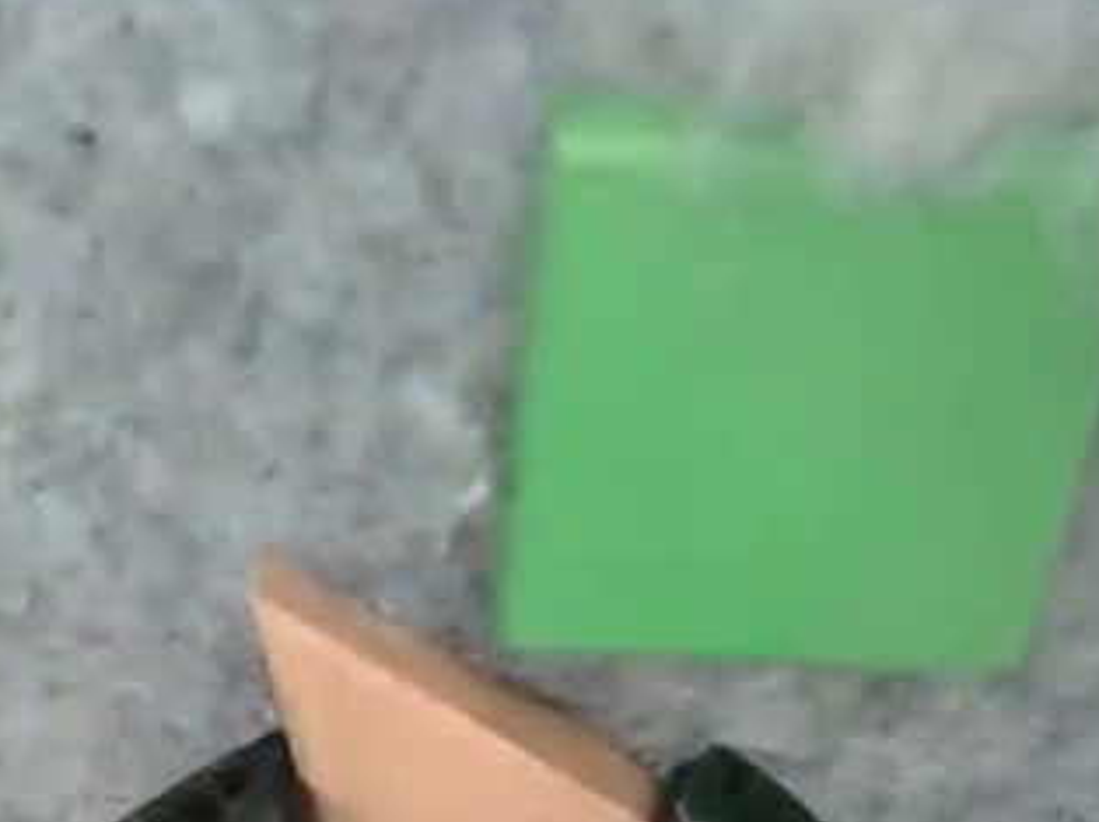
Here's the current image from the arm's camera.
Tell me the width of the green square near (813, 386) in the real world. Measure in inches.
The green square near (813, 386): about 1.4in.
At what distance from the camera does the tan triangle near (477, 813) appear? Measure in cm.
Around 11.1cm.
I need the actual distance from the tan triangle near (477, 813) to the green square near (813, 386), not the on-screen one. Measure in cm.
Best guess: 3.8cm.
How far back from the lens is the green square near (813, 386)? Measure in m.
Approximately 0.097m.
